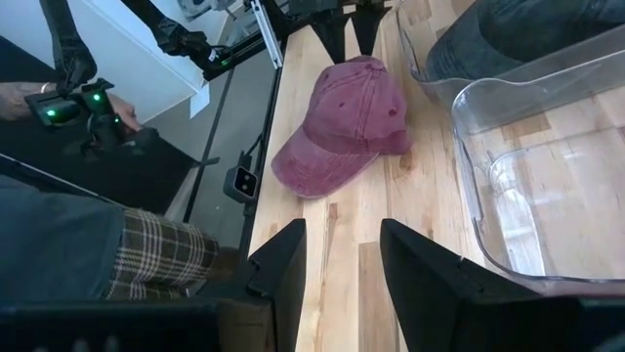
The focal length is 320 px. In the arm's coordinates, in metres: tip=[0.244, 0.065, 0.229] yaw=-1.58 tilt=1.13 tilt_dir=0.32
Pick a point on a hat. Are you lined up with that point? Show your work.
Hat: pixel (353, 130)
Where the gripper would land if it went straight down: (490, 345)
Offset right in the image ≈ -0.075 m
Offset up in the image ≈ 0.240 m
Image right, in the arm's axes = (cos(yaw), sin(yaw)) = (cos(-1.58), sin(-1.58)) = (-0.009, -1.000)
Image up, in the arm's axes = (-sin(yaw), cos(yaw)) = (1.000, -0.009)
Move = offset right × image right + offset up × image up = -0.075 × (-0.009, -1.000) + 0.240 × (1.000, -0.009) = (0.241, 0.073) m
Goal = tip + move = (0.244, 0.065) + (0.241, 0.073) = (0.485, 0.138) m
Distance to move = √(0.241² + 0.073²) = 0.252 m
Lined up (within 0.02 m)? 0.252 ≥ 0.02, so no
